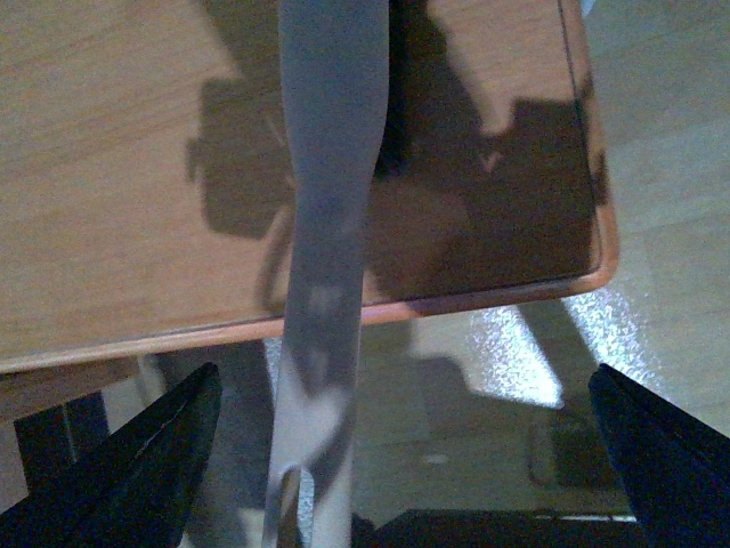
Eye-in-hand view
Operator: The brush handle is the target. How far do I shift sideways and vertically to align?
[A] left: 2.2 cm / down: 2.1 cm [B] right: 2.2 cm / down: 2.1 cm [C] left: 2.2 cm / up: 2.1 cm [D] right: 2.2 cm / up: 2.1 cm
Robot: A
